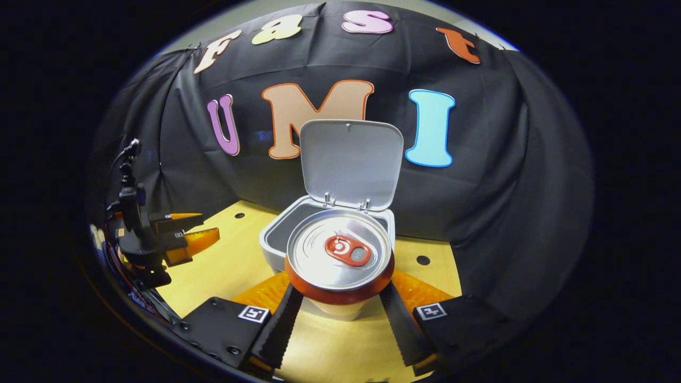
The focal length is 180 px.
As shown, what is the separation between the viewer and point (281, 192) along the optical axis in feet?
2.173

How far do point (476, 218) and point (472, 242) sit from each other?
0.455ft

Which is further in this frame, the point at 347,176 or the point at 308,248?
the point at 347,176

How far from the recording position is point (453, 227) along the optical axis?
1.757ft

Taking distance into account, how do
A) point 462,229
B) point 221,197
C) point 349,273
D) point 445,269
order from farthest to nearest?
point 221,197, point 462,229, point 445,269, point 349,273

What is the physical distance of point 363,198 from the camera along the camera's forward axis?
0.335 m

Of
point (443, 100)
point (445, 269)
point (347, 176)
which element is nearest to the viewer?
point (347, 176)

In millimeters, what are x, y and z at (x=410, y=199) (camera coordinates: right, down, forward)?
(234, 11, 537)

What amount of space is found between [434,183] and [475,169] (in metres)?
0.169

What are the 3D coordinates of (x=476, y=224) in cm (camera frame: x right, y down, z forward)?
(53.0, 12.3, 49.9)

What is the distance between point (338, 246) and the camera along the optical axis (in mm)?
91

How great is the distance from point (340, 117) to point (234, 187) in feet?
1.989

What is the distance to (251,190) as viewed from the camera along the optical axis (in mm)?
696

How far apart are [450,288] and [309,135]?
0.607 m

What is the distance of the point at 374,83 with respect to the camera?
1.278 ft

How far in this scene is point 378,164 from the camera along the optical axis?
28.8 cm

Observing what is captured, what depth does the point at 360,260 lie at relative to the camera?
0.086 m

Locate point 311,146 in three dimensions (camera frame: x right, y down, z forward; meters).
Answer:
(-0.053, -0.107, 0.300)

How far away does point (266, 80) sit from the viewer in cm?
39.9

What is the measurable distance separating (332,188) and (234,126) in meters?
0.421

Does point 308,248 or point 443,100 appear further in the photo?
point 443,100

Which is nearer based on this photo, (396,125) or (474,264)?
(396,125)

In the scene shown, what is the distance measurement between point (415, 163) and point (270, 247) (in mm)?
474
